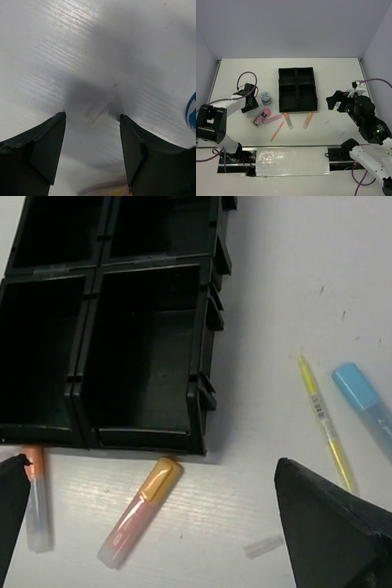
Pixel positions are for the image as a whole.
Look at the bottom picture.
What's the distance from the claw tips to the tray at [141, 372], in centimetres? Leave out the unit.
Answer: 32.7
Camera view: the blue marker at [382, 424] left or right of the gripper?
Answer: right
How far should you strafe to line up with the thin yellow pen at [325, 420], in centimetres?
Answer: 14.8 right
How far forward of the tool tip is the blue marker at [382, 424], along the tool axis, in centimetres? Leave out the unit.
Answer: 14.9
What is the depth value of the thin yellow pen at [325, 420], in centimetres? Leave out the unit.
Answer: 39.2
